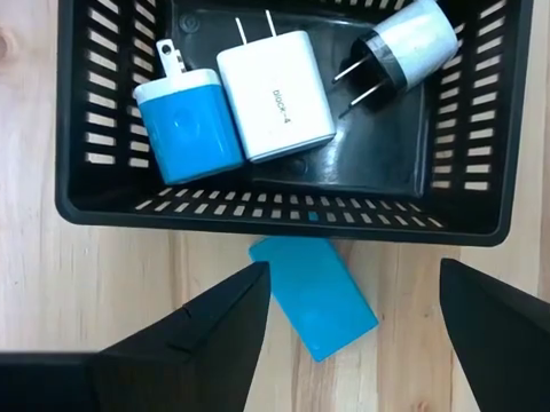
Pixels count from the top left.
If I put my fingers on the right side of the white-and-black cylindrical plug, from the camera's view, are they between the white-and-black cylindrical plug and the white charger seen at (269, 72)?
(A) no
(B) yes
(A)
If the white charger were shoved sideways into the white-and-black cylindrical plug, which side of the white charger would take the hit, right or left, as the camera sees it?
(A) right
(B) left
(A)
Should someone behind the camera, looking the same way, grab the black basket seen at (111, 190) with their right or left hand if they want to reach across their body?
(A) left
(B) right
(B)
